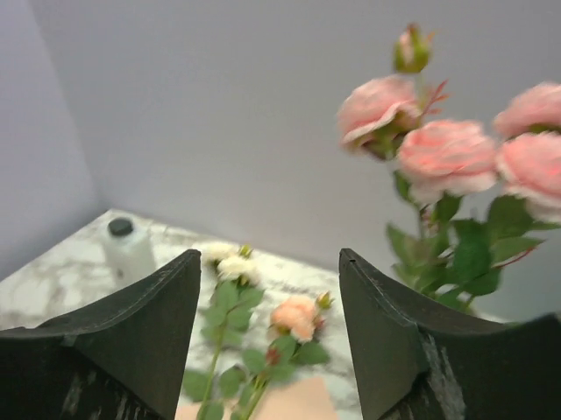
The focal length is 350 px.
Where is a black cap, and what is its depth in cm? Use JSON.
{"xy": [119, 227], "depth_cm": 52.0}
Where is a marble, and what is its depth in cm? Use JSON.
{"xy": [68, 277], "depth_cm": 67.2}
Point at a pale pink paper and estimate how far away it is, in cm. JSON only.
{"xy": [302, 400], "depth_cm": 47.8}
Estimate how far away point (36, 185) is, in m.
0.728
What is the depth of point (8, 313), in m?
0.597
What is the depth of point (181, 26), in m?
0.557
